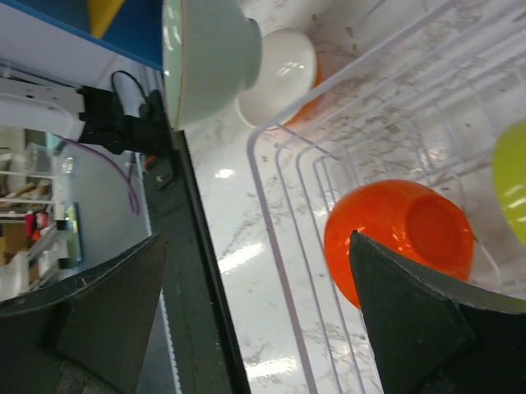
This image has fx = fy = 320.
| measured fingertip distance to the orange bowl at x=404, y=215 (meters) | 0.111 |
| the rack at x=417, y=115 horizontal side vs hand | right |
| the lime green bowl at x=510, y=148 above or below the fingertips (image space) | above |
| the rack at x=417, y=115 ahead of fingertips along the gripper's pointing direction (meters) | 0.185 |
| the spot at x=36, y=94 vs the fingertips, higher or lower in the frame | higher |
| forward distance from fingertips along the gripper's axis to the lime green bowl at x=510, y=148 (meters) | 0.063 |
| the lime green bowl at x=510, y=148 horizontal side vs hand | right |
